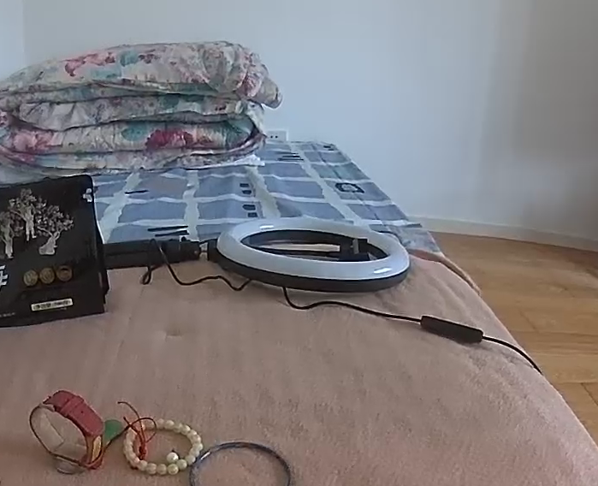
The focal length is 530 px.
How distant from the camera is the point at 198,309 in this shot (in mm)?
574

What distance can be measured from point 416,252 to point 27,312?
54.1 centimetres

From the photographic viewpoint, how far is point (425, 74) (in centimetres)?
176.4

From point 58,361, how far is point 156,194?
64.1 centimetres

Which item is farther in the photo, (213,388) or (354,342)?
(354,342)

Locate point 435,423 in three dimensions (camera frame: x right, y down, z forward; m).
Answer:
(0.115, 0.144, 0.409)

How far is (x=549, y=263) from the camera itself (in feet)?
5.982

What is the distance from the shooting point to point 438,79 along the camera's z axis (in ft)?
5.808

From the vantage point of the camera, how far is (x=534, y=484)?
0.348 m

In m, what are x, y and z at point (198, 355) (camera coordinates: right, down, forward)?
(-0.095, 0.105, 0.484)

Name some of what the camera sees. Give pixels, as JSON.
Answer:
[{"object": "dark bangle", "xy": [241, 478]}, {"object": "cream bead bracelet", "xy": [164, 448]}, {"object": "red watch", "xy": [70, 427]}]

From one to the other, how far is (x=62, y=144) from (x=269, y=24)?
80.3 centimetres

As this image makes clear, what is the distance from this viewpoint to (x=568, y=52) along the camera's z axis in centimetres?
176.4

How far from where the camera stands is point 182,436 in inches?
14.62

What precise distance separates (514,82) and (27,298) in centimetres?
180.6

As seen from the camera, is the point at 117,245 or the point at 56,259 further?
the point at 117,245

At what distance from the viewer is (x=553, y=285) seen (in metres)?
1.640

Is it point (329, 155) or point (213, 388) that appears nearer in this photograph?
point (213, 388)
